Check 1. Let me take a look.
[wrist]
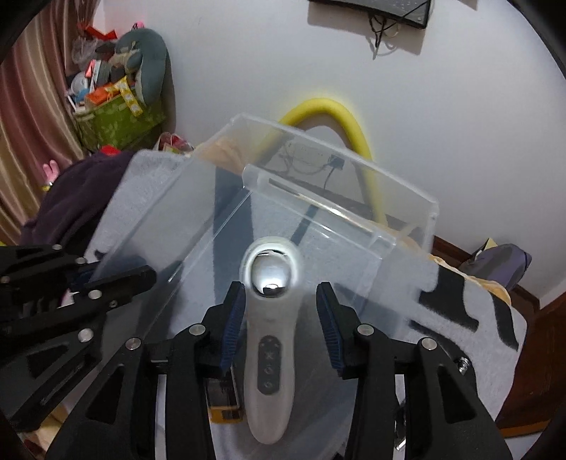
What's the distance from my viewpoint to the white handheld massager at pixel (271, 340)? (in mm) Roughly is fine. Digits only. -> 127
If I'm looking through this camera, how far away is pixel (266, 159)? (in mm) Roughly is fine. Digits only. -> 173
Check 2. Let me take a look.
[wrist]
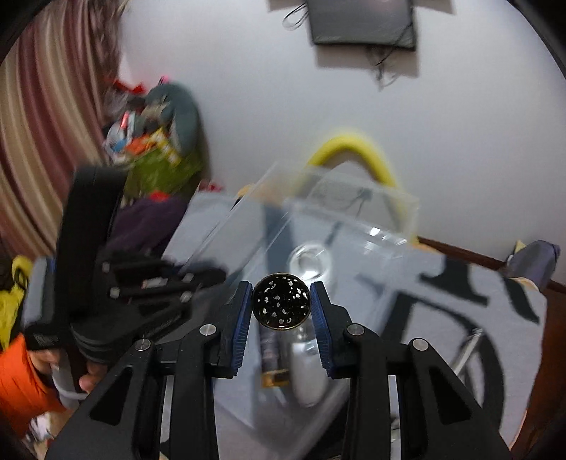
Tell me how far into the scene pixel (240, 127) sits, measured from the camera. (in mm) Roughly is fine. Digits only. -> 1098
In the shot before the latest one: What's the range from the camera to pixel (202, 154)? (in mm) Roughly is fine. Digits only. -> 137
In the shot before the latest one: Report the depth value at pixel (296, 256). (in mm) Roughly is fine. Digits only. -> 138
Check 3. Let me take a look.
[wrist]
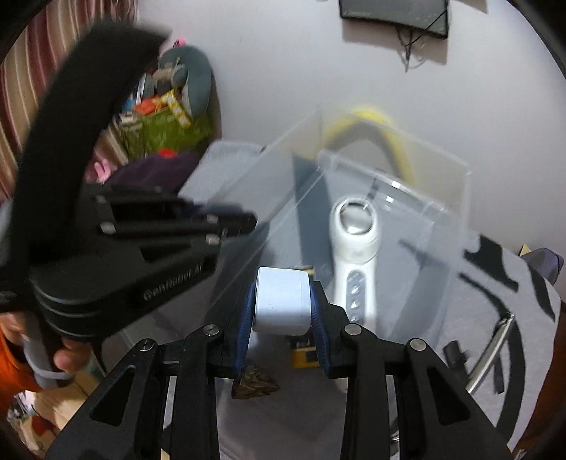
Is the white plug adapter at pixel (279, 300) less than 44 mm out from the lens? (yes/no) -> No.
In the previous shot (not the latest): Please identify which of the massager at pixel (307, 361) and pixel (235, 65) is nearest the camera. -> massager at pixel (307, 361)
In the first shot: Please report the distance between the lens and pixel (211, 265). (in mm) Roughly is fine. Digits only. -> 174
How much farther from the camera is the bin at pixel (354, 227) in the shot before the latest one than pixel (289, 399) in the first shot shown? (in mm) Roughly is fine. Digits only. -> 135
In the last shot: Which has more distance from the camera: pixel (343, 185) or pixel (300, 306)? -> pixel (343, 185)
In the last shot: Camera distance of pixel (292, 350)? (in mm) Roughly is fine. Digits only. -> 142
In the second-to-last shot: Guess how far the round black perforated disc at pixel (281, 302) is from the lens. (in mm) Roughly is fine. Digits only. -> 110
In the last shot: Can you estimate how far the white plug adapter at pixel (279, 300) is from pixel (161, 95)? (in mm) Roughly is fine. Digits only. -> 1352
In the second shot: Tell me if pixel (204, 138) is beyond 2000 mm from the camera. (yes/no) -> No.
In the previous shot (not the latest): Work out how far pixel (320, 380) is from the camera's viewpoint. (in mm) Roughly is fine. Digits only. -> 152
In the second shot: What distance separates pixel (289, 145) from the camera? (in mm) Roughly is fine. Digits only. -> 1048
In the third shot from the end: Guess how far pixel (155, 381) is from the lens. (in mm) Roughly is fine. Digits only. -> 61
